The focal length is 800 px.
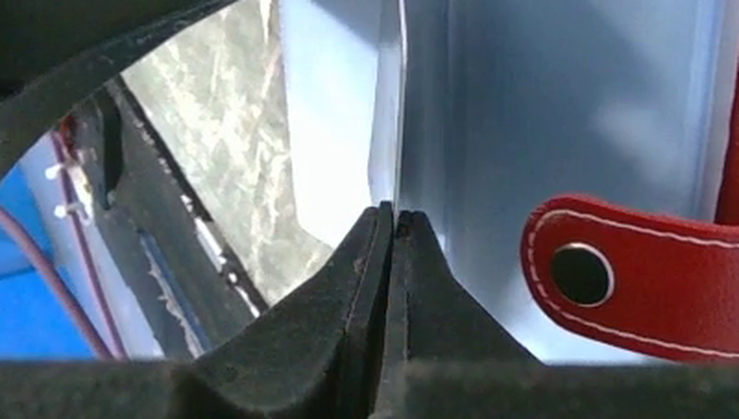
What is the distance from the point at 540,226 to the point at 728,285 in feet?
0.087

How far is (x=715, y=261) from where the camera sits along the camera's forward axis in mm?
102

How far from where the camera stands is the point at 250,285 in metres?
0.322

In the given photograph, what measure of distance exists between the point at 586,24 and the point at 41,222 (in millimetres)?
649

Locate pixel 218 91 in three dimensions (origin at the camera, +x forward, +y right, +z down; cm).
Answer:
(30.5, -5.7, -4.5)

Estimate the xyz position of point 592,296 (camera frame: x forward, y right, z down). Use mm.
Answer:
(113, 32, 12)

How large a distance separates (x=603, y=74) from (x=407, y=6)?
4.1 centimetres

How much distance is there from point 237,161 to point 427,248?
7.55 inches

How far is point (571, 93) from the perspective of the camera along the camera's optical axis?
0.130 m

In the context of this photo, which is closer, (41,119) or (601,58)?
(601,58)

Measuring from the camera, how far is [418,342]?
0.284ft

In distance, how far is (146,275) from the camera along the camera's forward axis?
43.9 centimetres

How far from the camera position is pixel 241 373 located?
0.256ft

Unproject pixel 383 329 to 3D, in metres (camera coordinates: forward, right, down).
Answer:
(0.094, 0.002, 0.014)

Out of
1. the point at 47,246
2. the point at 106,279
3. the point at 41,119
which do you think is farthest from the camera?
the point at 47,246

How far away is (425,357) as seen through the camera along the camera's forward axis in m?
0.083

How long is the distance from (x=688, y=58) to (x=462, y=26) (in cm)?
4.6

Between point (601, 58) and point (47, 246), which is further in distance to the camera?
point (47, 246)

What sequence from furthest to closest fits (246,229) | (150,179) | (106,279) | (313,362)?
(106,279)
(150,179)
(246,229)
(313,362)

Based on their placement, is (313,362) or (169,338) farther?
(169,338)

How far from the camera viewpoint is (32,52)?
0.176m

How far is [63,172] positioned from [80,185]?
0.040 m

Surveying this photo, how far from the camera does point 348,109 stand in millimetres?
180
